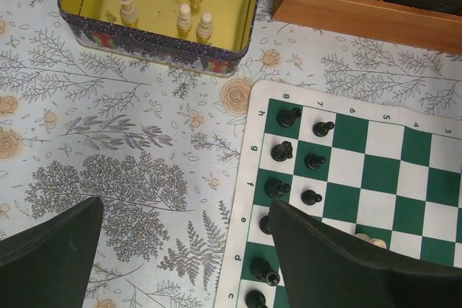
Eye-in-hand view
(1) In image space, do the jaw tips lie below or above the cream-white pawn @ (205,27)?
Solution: below
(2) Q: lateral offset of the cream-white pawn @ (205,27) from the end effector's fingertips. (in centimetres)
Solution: right: 1.6 cm
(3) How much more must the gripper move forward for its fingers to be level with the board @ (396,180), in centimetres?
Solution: around 10.7 cm
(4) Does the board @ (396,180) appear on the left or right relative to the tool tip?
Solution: right
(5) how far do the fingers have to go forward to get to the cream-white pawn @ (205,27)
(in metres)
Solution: around 0.209 m
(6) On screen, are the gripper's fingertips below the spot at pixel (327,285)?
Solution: no
